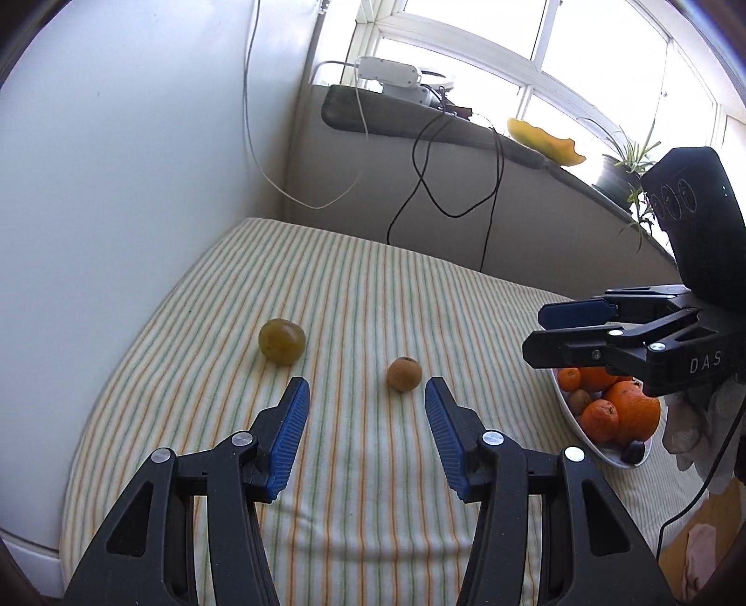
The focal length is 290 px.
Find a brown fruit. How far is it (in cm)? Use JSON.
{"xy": [405, 373], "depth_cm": 19.7}
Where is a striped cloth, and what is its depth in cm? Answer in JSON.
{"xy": [366, 522], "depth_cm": 12.7}
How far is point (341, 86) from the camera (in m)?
0.38
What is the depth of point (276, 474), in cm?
6.8
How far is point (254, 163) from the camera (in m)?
0.33
